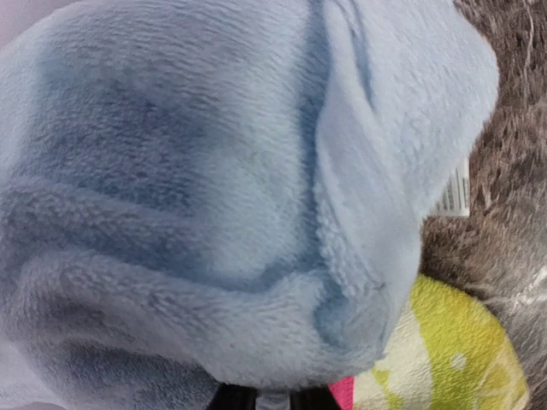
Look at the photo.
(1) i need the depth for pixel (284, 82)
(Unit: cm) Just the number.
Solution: 6.0
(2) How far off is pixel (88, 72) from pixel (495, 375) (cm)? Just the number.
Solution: 17.5
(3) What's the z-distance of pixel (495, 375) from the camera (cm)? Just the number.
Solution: 8.3
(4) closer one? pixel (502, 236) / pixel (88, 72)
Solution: pixel (88, 72)
